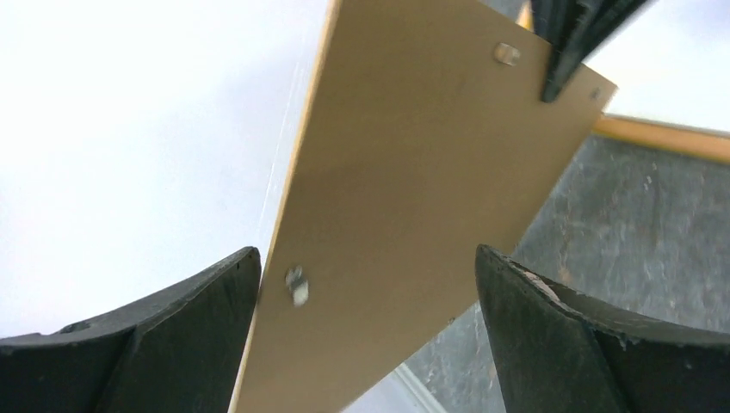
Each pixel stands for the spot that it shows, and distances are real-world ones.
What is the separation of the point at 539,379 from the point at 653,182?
37.0cm

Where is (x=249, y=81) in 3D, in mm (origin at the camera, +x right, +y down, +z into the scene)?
(-189, -196, 575)

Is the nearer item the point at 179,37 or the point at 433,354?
the point at 179,37

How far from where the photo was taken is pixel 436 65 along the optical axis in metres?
0.145

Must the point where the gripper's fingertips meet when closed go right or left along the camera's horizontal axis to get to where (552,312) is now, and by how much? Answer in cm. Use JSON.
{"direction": "right", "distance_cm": 4.4}

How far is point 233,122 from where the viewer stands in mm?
582

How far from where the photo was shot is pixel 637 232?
37.3 centimetres

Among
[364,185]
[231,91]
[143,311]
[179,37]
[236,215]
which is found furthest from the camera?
[236,215]

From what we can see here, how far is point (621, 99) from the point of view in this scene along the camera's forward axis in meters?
0.401

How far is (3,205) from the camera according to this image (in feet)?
1.560

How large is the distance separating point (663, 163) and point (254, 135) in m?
0.539

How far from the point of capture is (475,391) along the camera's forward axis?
510mm

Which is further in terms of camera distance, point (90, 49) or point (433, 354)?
point (433, 354)

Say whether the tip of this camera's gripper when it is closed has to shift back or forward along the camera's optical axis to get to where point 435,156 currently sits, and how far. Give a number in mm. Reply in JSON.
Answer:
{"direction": "forward", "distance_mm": 33}

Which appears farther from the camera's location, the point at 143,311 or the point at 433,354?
the point at 433,354

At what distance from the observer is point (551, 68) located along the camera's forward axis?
212mm

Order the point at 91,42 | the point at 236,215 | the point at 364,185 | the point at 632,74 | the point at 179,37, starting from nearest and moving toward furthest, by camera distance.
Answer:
the point at 364,185 → the point at 632,74 → the point at 91,42 → the point at 179,37 → the point at 236,215

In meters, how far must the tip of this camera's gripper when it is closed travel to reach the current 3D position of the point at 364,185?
0.028

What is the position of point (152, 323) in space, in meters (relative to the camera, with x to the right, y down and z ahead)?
(-0.045, 0.024, 0.076)

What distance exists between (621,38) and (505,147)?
0.977 feet

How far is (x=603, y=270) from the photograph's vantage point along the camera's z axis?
395mm

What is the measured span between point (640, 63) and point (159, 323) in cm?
48.8

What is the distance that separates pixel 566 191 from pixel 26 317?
29.55 inches

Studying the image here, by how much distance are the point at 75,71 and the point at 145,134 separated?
0.105m

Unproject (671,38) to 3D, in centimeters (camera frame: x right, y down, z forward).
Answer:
(30.2, -17.0, 37.1)

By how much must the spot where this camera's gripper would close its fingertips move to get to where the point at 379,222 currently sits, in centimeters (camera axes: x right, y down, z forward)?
(0.6, -1.2, 2.8)

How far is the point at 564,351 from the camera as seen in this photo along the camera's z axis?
0.081 metres
